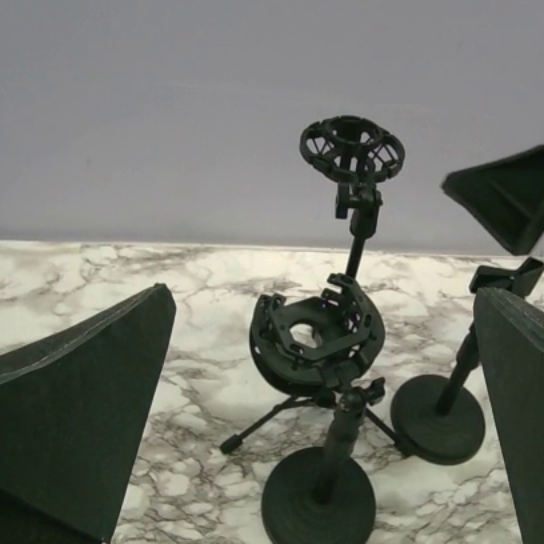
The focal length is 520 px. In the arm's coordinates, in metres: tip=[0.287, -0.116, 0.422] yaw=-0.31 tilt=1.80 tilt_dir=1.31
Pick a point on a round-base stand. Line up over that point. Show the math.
Round-base stand: pixel (299, 523)
Where the gripper would land: below the image
Error right in the image ~ 0.039 m
Error up in the image ~ 0.115 m
Image right, in the arm's axes = (cos(yaw), sin(yaw)) = (cos(-0.31), sin(-0.31)) = (0.952, -0.305)
Image up, in the arm's axes = (-sin(yaw), cos(yaw)) = (0.305, 0.952)
Move = error right * image right + error up * image up = 0.039 * (0.952, -0.305) + 0.115 * (0.305, 0.952) = (0.072, 0.098) m
Target = tip + move = (0.287, -0.116) + (0.072, 0.098) = (0.359, -0.018) m
Distance to move = sqrt(0.072**2 + 0.098**2) = 0.122 m
Lined up already (within 0.02 m)? 0.122 >= 0.02, so no
